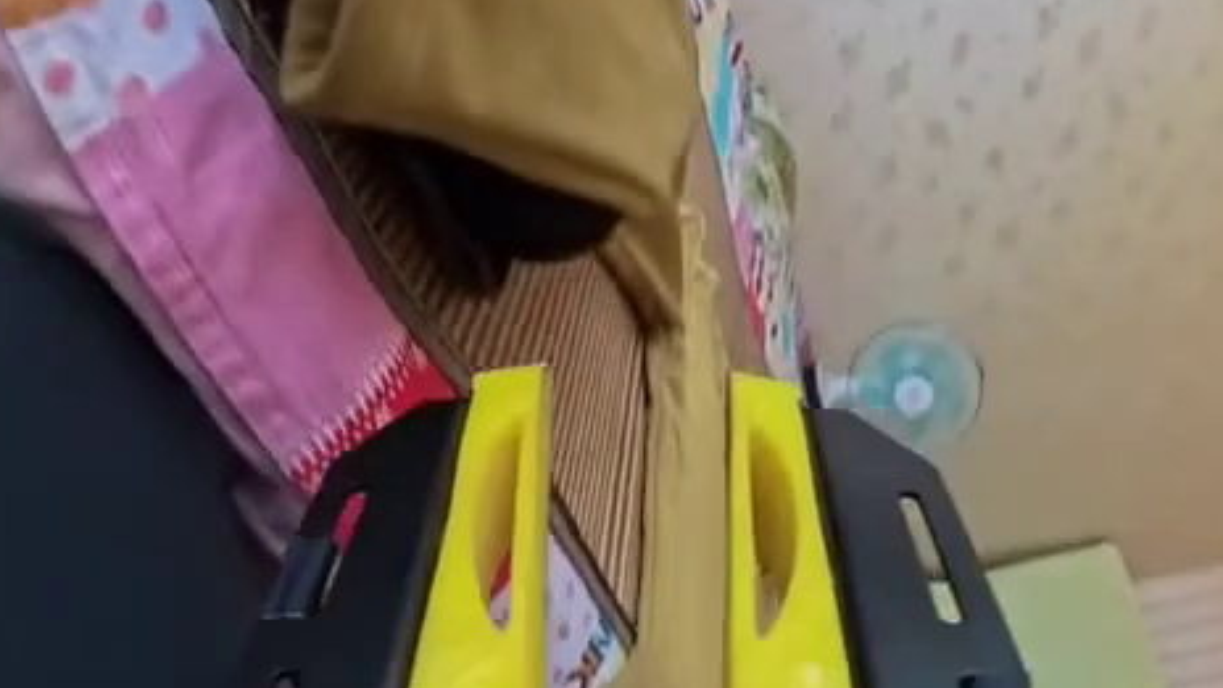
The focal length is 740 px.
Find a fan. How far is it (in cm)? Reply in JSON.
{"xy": [915, 380], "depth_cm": 212.9}
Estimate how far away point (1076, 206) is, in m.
2.02
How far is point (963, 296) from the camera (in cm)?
227.0
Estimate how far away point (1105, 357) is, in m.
2.32
